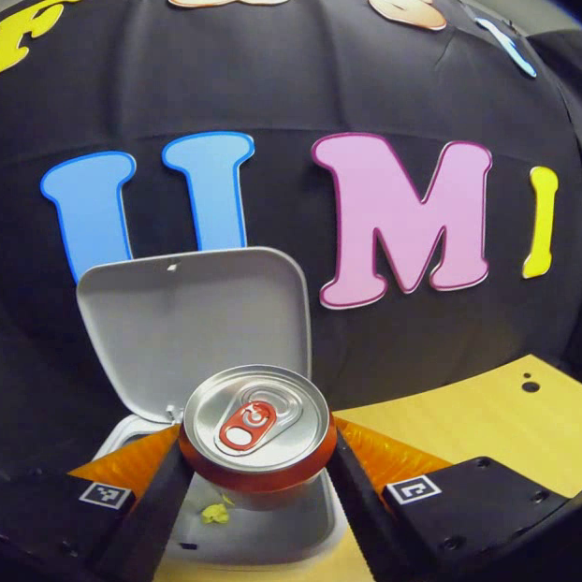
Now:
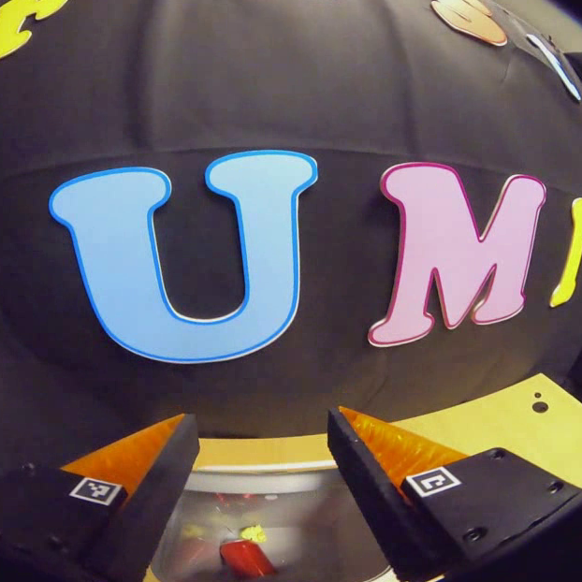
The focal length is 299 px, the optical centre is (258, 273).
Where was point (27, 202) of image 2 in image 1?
[22, 186]
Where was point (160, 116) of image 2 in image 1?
[128, 111]
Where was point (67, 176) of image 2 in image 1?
[54, 162]
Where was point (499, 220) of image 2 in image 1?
[440, 183]
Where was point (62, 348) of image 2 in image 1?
[46, 318]
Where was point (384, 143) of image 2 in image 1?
[316, 120]
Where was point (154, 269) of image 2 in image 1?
[122, 236]
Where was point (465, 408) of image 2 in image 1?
[447, 387]
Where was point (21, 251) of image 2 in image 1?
[15, 228]
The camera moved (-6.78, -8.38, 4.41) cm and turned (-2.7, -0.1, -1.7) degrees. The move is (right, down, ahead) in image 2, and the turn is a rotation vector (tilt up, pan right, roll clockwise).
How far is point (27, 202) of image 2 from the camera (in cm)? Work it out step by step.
Match in image 1: (22, 186)
Lens distortion: too large to triangulate
Depth by eye ≈ 32.5 cm
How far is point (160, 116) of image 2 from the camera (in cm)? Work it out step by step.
Match in image 1: (128, 111)
Lens distortion: too large to triangulate
Depth by eye ≈ 30.1 cm
